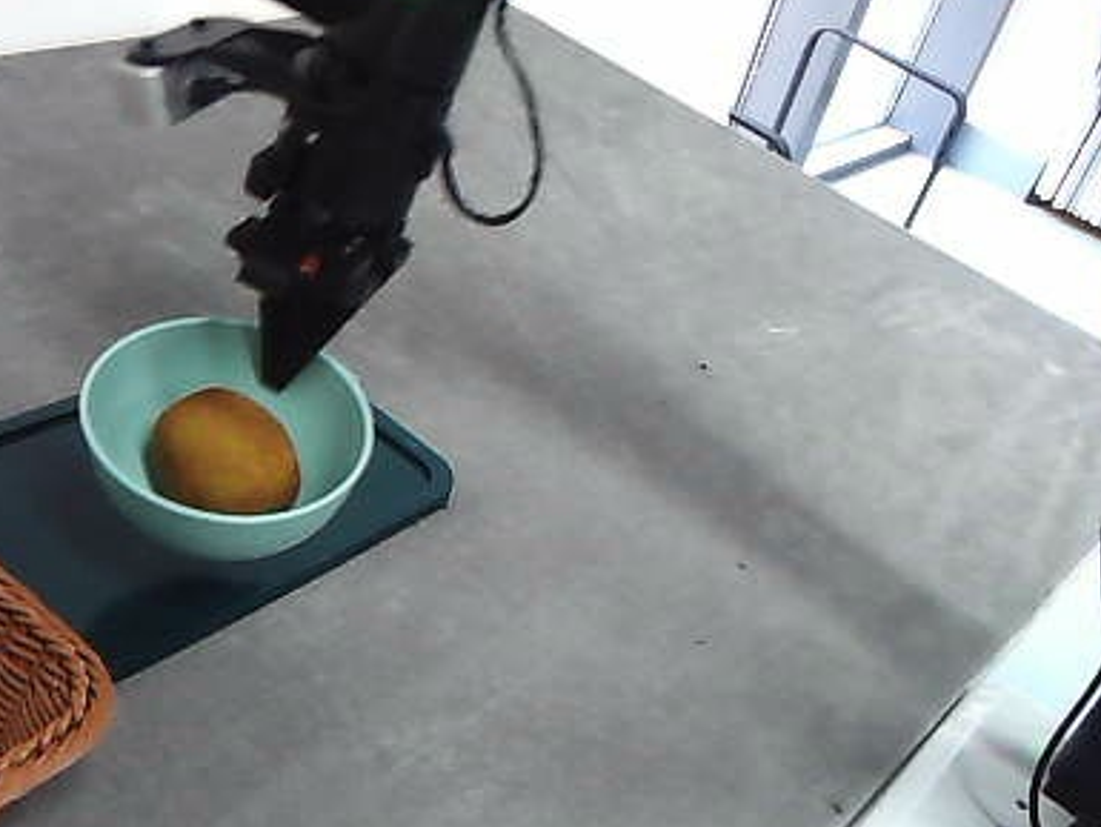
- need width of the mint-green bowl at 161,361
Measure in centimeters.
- About 12.4 centimeters across.
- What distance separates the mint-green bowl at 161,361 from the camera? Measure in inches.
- 23.4 inches from the camera.
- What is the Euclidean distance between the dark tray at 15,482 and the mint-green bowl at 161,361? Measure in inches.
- My estimate is 3.6 inches.
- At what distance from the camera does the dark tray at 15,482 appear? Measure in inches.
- Maybe 24.1 inches.
